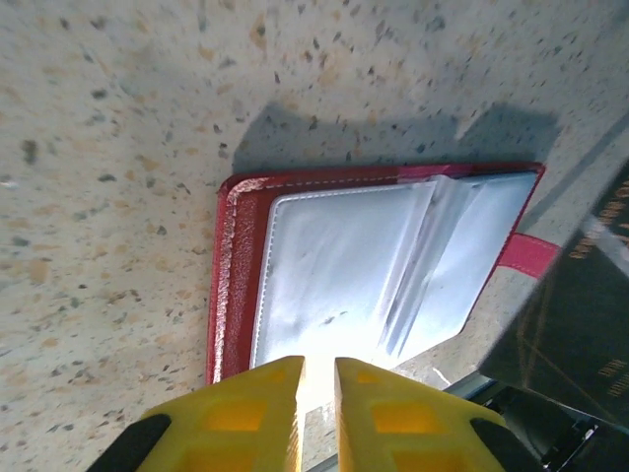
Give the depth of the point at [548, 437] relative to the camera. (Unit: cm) 36.8 centimeters
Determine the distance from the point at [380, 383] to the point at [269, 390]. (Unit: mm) 21 millimeters
